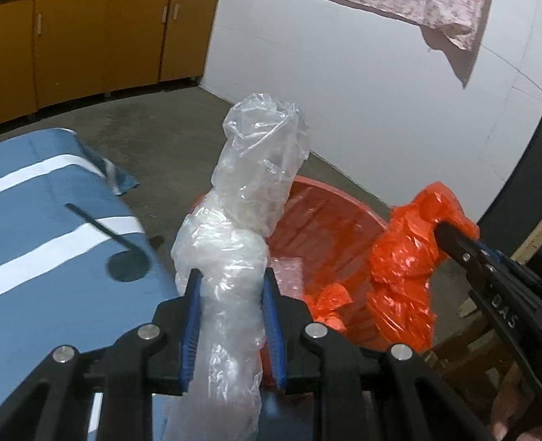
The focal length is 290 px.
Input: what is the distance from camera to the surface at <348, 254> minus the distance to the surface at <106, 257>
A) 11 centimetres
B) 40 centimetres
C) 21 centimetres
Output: C) 21 centimetres
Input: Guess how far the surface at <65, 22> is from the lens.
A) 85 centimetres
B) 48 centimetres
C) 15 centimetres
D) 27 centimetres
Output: A) 85 centimetres
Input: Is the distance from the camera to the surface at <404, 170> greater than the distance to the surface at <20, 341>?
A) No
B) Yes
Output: B) Yes
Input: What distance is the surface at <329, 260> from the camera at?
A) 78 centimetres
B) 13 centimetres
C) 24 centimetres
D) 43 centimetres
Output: D) 43 centimetres
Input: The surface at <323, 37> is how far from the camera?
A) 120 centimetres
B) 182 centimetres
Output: A) 120 centimetres
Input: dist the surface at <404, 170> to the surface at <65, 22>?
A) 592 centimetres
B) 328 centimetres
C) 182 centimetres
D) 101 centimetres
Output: C) 182 centimetres
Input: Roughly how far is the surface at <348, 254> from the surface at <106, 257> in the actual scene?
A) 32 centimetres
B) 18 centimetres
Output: A) 32 centimetres
